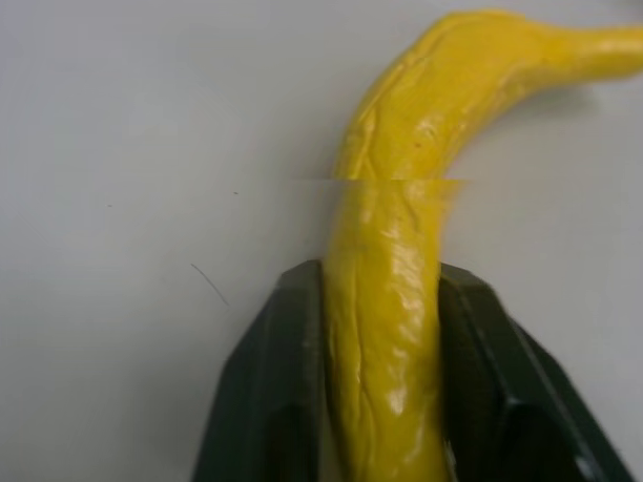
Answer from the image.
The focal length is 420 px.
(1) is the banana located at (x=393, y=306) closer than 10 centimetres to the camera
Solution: Yes.
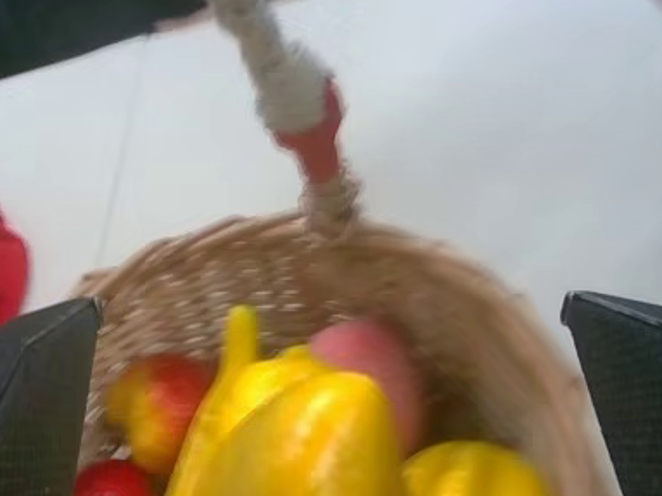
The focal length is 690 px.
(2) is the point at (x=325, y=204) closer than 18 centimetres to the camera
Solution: No.
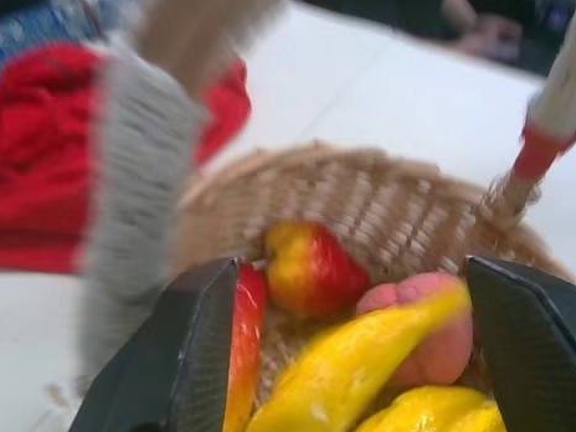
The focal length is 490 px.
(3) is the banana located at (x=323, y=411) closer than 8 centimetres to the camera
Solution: No.
